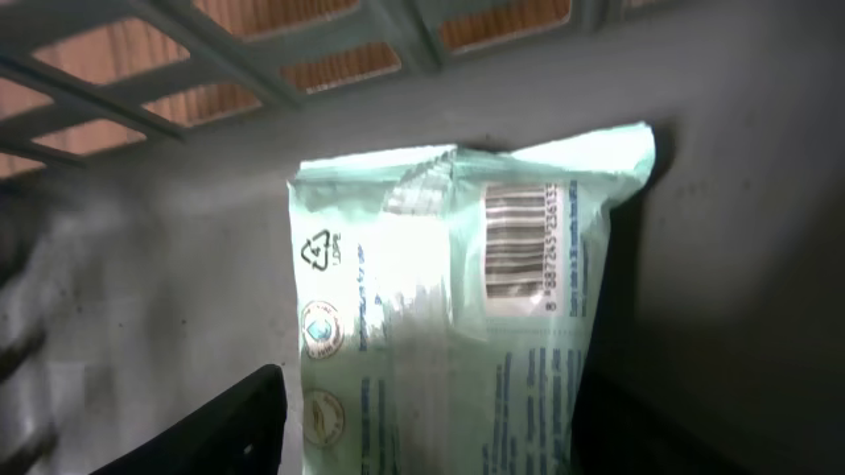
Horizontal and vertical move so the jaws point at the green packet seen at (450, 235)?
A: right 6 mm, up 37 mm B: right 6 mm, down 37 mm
A
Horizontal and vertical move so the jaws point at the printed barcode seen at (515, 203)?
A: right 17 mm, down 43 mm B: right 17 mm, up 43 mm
B
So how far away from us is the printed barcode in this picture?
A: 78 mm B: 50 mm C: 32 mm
A
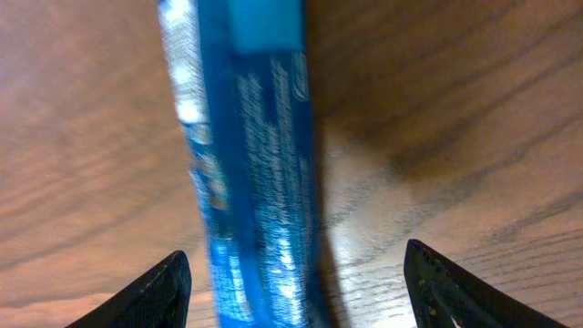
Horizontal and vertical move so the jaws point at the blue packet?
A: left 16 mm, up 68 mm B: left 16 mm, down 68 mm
A
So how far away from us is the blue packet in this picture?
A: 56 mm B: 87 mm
B
